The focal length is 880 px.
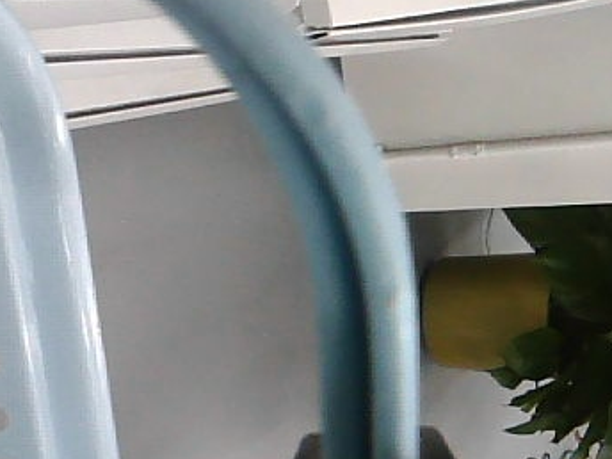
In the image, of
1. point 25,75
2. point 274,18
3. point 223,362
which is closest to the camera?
point 274,18

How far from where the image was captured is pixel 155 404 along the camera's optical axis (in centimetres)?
130.4

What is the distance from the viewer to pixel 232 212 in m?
1.493

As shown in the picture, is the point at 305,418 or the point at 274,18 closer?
the point at 274,18

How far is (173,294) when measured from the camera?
4.448ft

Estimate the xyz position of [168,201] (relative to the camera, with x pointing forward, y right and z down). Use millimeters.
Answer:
(1366, -212, -41)

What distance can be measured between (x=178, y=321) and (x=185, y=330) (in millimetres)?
20

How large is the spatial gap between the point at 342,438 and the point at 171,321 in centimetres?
128.6

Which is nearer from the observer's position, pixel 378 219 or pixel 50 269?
pixel 378 219

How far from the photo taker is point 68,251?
0.244m

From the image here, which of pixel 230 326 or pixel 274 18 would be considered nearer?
pixel 274 18

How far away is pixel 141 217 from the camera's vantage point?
1318mm

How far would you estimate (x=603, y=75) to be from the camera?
1277 mm

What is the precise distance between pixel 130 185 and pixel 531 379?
2.868 feet

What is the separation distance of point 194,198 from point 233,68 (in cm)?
135.0

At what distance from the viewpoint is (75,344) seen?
249 millimetres

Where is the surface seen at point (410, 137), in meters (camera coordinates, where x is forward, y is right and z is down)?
(1.481, 0.178, -0.156)

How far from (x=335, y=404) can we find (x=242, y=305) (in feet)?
4.656

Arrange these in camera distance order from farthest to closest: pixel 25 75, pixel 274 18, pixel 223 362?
pixel 223 362, pixel 25 75, pixel 274 18

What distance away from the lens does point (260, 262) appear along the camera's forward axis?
5.061 feet

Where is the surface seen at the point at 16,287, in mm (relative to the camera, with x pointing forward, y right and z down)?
(244, -79, 16)

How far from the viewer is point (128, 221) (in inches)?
51.05

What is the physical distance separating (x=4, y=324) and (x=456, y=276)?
1.719 metres
